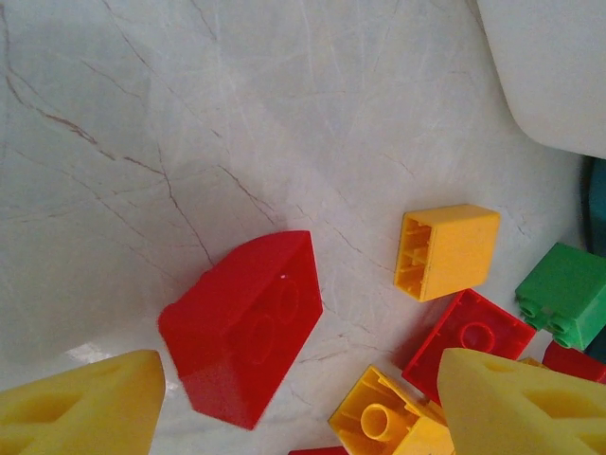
If the red lego @ (x=234, y=334) slides right in the image, does the sideways gap between it and the green brick @ (x=561, y=298) get smaller?
yes
If this shot were printed on clear film and looked at from the front, would the green brick @ (x=561, y=298) appear on the left or right of the yellow brick @ (x=447, y=242)?
right
Sweeping your eyes across this photo in one direction, from which side, right or left, should you start so that the yellow brick @ (x=447, y=242) is seen before the red lego @ (x=234, y=334)?
right
If this were one lens of a stereo pair, which would show the smaller disparity between left and right images: the green brick @ (x=561, y=298) or the red lego @ (x=234, y=334)?
the green brick
